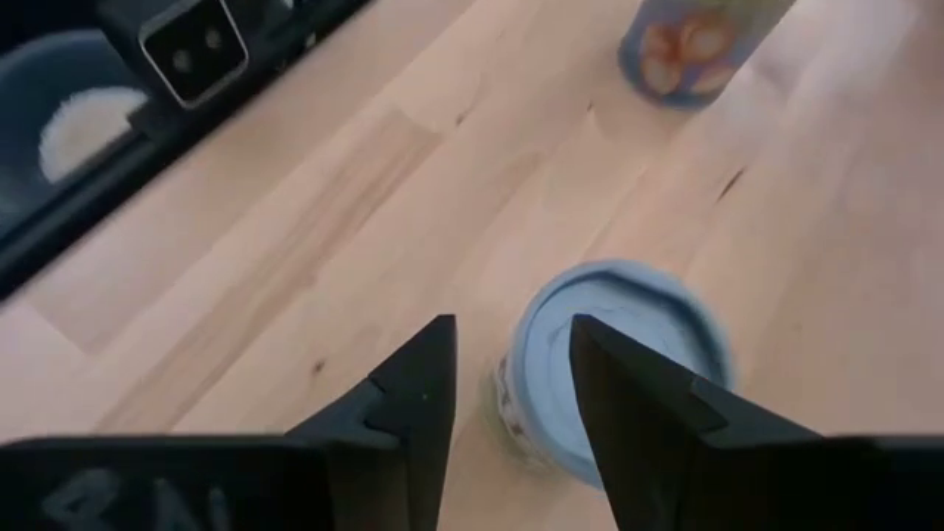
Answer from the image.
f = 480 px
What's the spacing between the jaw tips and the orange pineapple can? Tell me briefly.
I'd put it at 0.209m.

